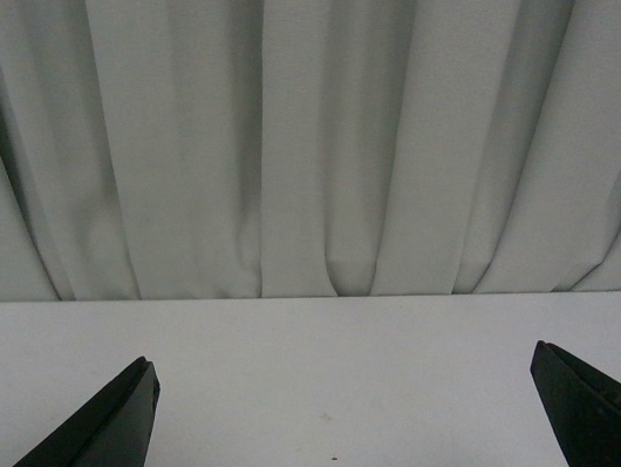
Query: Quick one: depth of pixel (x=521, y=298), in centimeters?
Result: roughly 57.0 centimeters
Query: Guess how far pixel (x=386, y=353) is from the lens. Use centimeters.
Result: roughly 48.2 centimeters
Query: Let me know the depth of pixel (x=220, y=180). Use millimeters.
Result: roughly 464 millimeters
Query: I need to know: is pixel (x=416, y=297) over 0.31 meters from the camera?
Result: yep
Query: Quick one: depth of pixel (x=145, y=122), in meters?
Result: roughly 0.423 meters
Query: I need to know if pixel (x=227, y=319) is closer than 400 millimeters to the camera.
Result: nope
